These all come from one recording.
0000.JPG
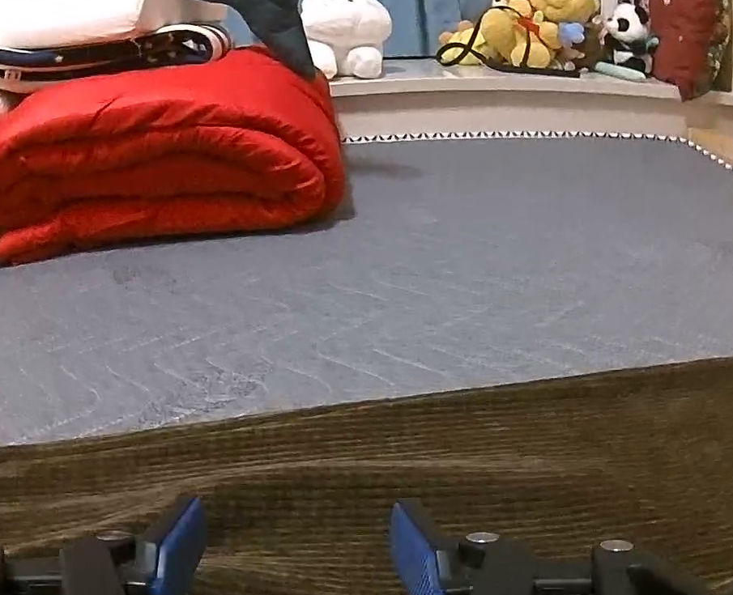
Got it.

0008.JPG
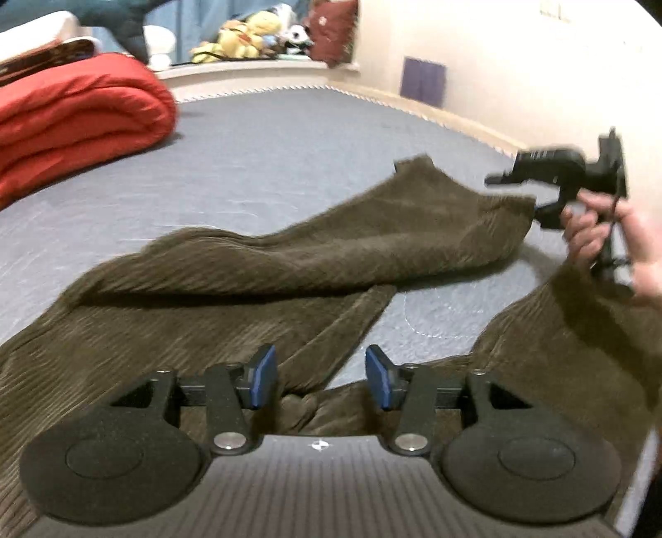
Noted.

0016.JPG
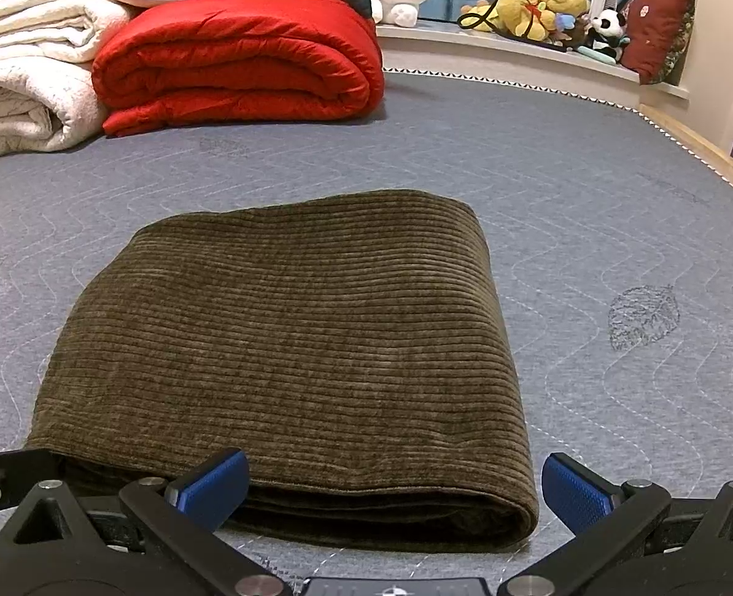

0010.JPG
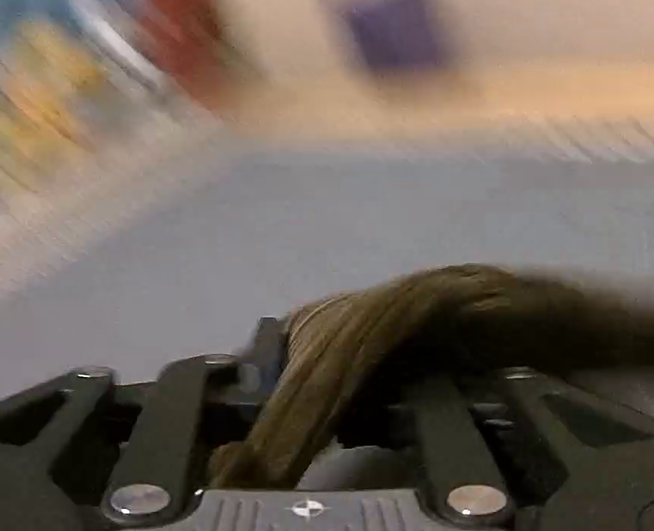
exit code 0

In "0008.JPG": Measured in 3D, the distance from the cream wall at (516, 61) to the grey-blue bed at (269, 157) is 45.6 inches.
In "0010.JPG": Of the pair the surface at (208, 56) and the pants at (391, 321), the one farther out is the surface at (208, 56).
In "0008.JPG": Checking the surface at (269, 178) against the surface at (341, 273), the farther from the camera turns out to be the surface at (269, 178).
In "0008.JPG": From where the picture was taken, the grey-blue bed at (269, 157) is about 21.0 inches away.
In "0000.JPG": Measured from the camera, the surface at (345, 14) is 50.6 inches away.
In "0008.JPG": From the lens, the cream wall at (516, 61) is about 33.2 inches away.
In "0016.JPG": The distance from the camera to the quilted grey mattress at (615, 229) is 21.4 inches.
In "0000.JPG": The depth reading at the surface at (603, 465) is 15.0 inches.
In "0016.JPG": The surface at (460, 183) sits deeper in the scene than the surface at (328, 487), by 16.8 inches.
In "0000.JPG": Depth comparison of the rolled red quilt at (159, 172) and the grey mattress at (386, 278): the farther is the rolled red quilt.
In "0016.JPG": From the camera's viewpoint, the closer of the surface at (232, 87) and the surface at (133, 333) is the surface at (133, 333).
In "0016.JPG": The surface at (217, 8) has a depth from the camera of 27.4 inches.
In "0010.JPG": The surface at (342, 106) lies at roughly 36.3 inches from the camera.
